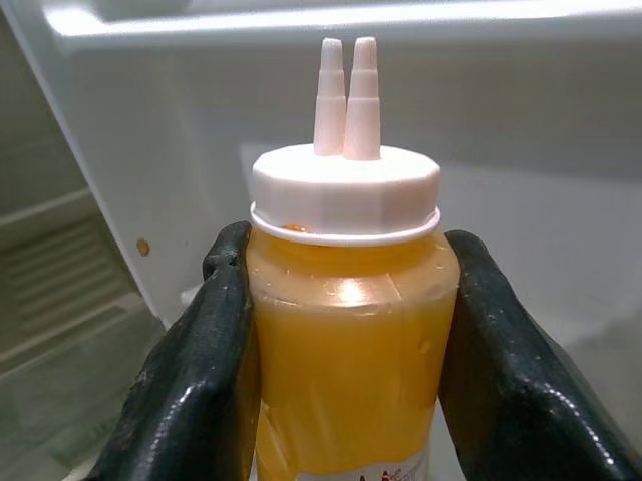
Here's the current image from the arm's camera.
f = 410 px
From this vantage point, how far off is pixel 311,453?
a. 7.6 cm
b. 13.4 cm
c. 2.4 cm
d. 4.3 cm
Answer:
a
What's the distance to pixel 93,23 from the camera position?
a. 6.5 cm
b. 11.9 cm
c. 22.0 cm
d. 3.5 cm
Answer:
c
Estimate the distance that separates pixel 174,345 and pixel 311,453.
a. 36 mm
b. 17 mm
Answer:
a
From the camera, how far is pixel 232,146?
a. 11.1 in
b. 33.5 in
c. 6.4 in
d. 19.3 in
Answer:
a
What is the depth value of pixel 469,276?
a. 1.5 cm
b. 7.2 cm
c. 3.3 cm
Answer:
b
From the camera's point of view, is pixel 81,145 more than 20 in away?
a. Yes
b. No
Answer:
b
